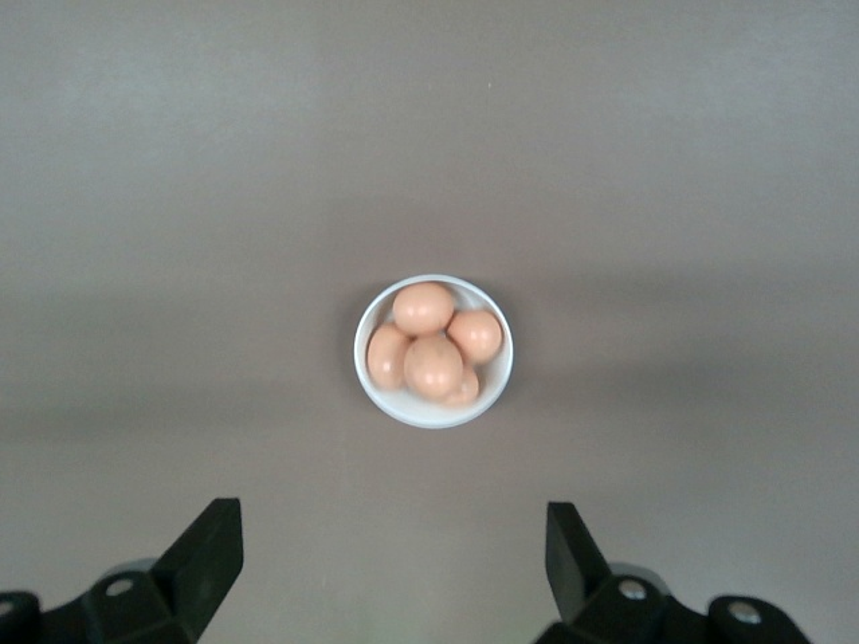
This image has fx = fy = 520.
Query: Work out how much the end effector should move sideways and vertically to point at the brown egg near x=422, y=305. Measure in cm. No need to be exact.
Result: The offset is 1 centimeter to the right and 5 centimeters up.
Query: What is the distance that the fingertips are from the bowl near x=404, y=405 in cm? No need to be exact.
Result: Something like 25 centimeters.
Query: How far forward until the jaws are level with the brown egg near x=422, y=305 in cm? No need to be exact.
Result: About 22 centimeters, forward only.
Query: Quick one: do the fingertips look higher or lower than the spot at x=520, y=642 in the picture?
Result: The fingertips are higher in the picture.
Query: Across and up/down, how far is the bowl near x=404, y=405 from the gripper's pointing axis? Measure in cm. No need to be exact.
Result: The sideways and vertical offset from the gripper's axis to the bowl near x=404, y=405 is 1 centimeter left and 3 centimeters down.
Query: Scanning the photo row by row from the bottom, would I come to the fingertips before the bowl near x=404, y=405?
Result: Yes.
